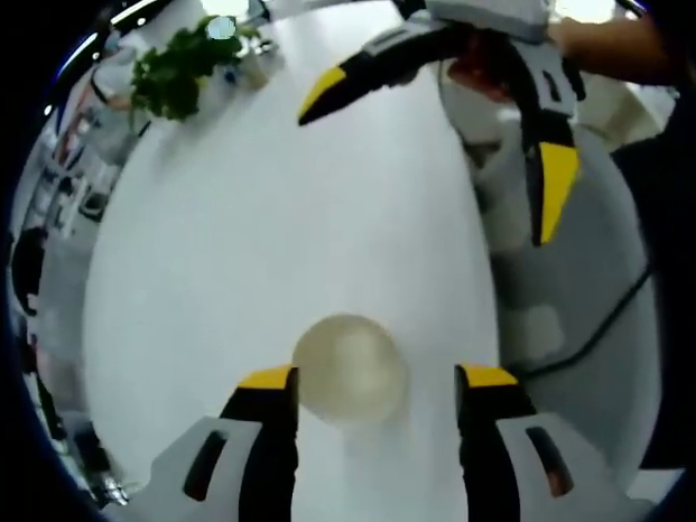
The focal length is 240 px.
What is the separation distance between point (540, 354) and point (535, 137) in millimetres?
228

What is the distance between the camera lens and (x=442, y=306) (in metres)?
0.238

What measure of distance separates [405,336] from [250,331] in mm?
187

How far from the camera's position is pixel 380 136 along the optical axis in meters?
0.329

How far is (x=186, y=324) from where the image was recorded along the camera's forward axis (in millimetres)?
298

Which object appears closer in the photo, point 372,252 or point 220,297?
point 372,252

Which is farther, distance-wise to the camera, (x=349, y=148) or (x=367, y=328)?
(x=349, y=148)

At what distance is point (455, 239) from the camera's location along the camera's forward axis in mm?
257

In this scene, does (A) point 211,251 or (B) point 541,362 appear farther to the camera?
(A) point 211,251

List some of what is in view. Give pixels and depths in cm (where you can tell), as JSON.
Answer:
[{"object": "leafy green plant", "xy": [184, 64]}, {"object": "single paper cup", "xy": [349, 369]}, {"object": "smooth white counter", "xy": [246, 238], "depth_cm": 31.8}]

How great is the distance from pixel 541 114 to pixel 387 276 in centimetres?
21.6

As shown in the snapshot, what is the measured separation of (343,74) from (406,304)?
0.222 meters

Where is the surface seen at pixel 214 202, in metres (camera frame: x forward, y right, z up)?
(0.360, -0.234, 0.102)

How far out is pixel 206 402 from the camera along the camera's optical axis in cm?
25.4

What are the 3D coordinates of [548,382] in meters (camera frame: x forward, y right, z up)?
(0.159, 0.208, -0.129)

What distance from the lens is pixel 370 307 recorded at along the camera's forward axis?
0.833 feet

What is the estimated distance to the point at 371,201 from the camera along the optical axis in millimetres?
295

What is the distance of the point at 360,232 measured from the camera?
0.284 m
